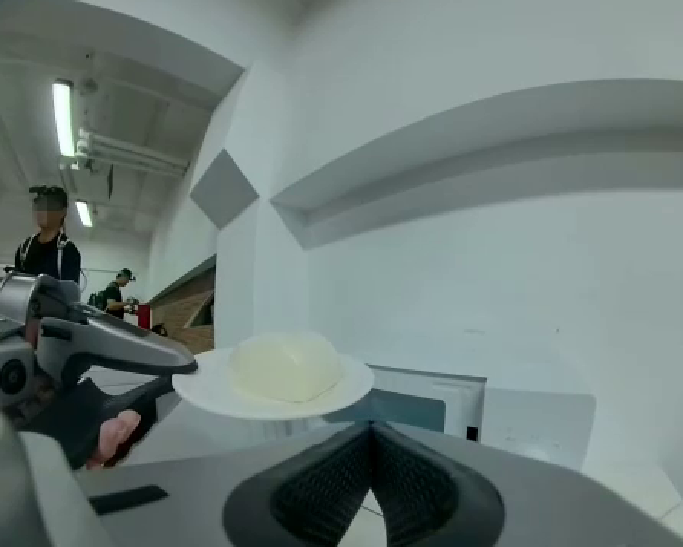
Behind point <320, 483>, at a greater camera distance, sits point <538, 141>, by 31.1 cm.
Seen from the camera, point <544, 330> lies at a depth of 33.1 cm.
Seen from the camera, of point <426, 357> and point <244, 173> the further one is point <244, 173>.
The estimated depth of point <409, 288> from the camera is 54.7 cm.
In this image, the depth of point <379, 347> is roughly 58.3 cm.
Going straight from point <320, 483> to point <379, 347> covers 54.6 cm.
